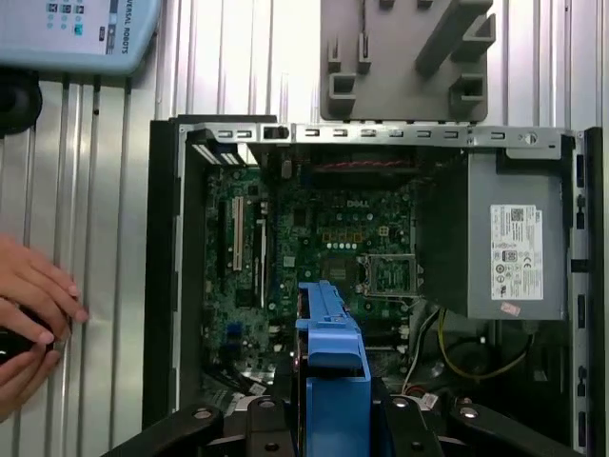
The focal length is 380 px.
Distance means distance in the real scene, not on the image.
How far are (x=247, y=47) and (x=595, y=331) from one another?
0.47 metres

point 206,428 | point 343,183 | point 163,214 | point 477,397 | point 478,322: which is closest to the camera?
point 206,428

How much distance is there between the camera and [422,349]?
0.44m

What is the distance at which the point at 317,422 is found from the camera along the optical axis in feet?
0.40

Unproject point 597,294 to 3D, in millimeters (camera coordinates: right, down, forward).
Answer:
(230, 48, 292)

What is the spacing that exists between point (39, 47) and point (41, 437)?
47.7 cm

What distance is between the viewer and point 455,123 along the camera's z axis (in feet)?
1.55

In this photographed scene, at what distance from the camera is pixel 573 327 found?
29.6cm

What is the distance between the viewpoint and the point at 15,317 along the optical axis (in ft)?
1.34

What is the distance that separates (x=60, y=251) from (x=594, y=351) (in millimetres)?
566

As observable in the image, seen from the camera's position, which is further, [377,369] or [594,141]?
[377,369]

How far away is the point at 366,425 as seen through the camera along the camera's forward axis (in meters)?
0.12

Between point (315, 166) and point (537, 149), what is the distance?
17.7 cm

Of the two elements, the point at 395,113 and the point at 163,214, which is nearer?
the point at 163,214

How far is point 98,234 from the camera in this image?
472 mm

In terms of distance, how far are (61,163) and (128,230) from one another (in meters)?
0.12

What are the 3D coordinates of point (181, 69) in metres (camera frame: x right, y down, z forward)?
(-0.154, -0.209, 0.479)

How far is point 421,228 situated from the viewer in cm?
43.6

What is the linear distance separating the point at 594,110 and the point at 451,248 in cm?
31.6

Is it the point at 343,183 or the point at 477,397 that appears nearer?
the point at 343,183

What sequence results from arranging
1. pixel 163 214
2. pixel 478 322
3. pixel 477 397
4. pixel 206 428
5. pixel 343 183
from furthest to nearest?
pixel 478 322, pixel 477 397, pixel 343 183, pixel 163 214, pixel 206 428

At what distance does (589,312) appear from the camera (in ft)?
0.97

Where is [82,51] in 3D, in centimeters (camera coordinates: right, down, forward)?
(-26.4, -21.7, 44.8)
